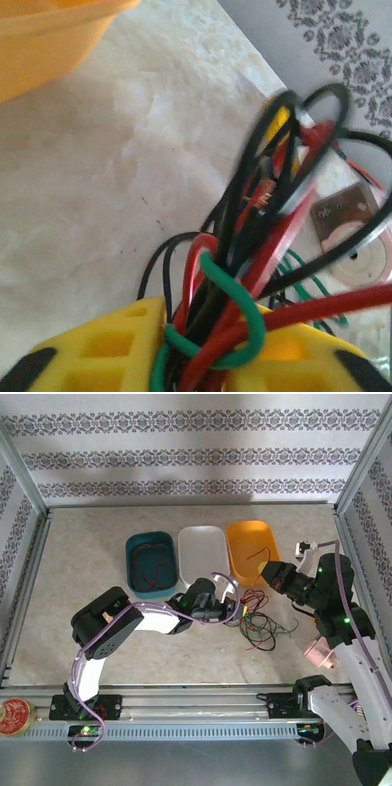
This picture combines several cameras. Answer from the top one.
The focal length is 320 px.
dist the point at x=239, y=320 to the point at x=368, y=32 (meters)? Answer in a sentence.
Answer: The distance of the point at x=239, y=320 from the point at x=368, y=32 is about 0.476 meters.
How far is the point at x=184, y=120 beyond the point at x=53, y=181 as seen from the camera (meters)? Answer in a sentence.
Answer: Measured from the camera, the point at x=184, y=120 sits behind the point at x=53, y=181 by 0.092 meters.
is the point at x=345, y=149 behind the point at x=368, y=32 depth-wise
Answer: Yes
Let me know whether the point at x=28, y=20 is farther from the camera than 0.22 meters.
Answer: No
What's the camera depth reading for the point at x=54, y=170 (meters)? Tell me briefly.
Answer: The point at x=54, y=170 sits 0.162 meters from the camera.
What's the distance from my viewpoint to the point at x=239, y=320 (meters)? Tell me briefly.
Answer: The depth of the point at x=239, y=320 is 0.067 meters.
If you measured straight from the point at x=345, y=149 to the point at x=54, y=170 with a ruler, what would you get (meters)? Answer in a sentence.
Answer: The point at x=345, y=149 and the point at x=54, y=170 are 0.458 meters apart.
how far away is the point at x=28, y=20 from the point at x=53, y=181
Give it in meters. Answer in a sentence.
Answer: The actual distance between the point at x=53, y=181 and the point at x=28, y=20 is close to 0.075 meters.
